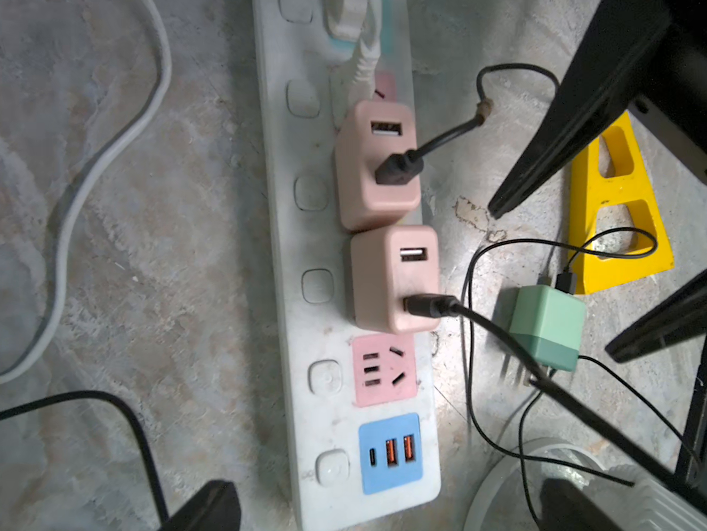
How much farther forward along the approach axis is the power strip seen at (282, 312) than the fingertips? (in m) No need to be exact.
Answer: 0.08 m
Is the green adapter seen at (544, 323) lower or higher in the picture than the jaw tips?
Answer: higher
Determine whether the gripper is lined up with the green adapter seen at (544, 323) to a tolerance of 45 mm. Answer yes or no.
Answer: no
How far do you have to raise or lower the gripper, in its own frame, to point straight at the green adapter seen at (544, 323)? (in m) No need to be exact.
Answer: down: 0.03 m
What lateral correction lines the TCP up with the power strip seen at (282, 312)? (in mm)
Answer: left: 49 mm
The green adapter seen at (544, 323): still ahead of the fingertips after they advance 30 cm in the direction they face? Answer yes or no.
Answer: no
